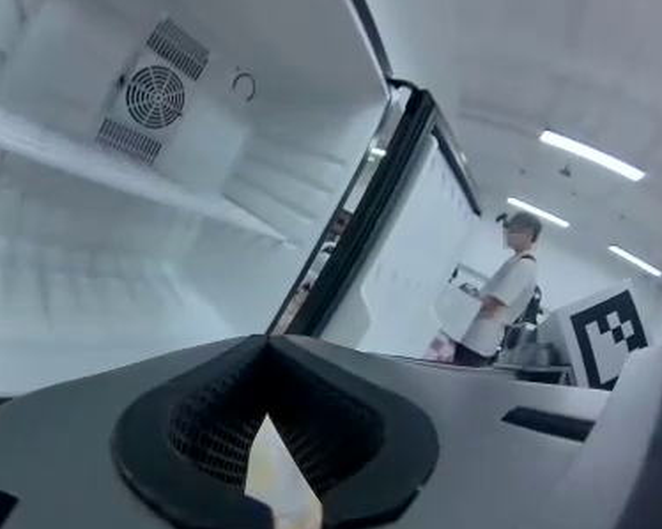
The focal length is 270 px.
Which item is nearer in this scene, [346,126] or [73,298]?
[73,298]

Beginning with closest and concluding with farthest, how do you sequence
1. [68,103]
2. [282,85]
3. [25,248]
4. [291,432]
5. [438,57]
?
1. [291,432]
2. [68,103]
3. [25,248]
4. [282,85]
5. [438,57]

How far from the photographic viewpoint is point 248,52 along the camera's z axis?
11.62 inches

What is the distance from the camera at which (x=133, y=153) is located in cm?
26.1

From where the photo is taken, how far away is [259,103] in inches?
14.85

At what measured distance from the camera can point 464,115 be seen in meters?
3.59

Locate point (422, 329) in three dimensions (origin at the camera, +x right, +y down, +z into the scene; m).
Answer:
(0.199, 0.144, 0.606)

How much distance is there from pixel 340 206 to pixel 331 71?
0.18 metres

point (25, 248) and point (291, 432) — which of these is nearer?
point (291, 432)

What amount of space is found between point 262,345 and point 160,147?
12.93 inches

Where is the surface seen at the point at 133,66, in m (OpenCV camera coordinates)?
(-0.221, -0.227, 0.198)

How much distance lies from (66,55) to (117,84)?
69mm

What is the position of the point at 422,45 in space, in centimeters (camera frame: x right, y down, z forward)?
(89.5, -178.4, 184.2)

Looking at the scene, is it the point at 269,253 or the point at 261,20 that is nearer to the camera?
the point at 261,20

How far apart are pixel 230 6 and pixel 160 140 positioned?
0.20m

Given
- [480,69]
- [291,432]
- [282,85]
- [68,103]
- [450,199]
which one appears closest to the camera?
[291,432]

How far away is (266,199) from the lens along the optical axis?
0.37 meters

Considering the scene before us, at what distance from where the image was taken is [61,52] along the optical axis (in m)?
0.12

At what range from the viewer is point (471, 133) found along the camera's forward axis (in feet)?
12.77

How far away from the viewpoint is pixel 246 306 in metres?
0.37

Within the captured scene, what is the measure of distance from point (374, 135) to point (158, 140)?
11.59 inches

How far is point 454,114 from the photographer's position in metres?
3.33

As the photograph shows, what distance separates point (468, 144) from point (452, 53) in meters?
2.01
